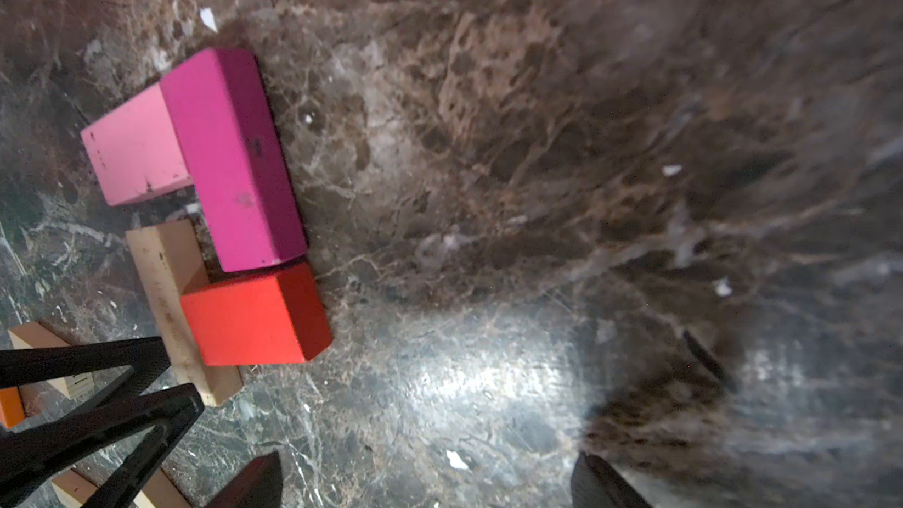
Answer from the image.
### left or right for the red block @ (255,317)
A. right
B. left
B

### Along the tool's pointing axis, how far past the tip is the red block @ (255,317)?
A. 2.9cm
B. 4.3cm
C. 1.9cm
B

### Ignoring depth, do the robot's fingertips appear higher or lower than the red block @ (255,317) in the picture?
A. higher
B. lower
B

